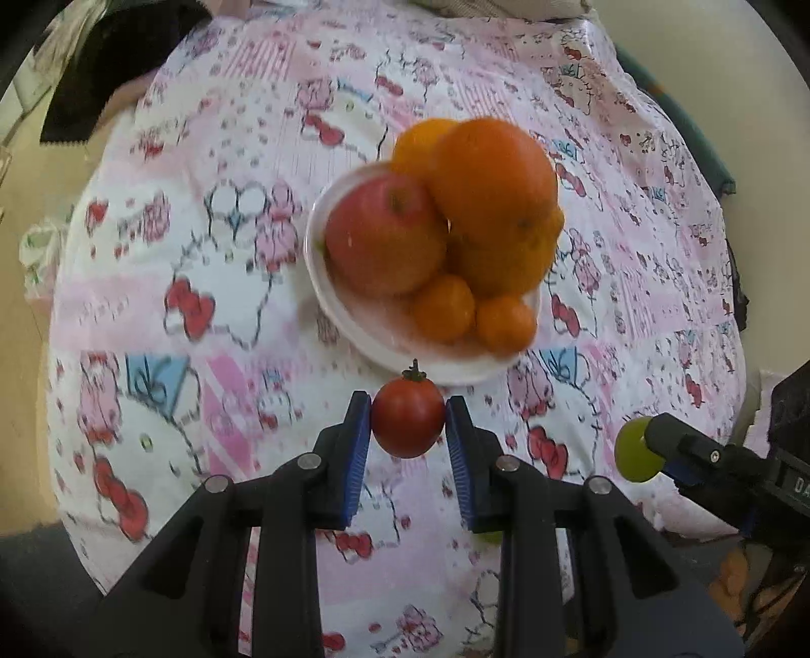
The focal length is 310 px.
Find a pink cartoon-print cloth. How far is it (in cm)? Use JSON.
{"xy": [198, 359], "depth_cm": 16.0}
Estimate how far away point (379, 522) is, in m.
0.171
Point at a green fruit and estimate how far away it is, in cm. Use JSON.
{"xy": [637, 462], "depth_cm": 10.8}
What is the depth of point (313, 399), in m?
0.186
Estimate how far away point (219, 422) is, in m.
0.156
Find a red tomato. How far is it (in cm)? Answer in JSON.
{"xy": [409, 407], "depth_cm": 11.6}
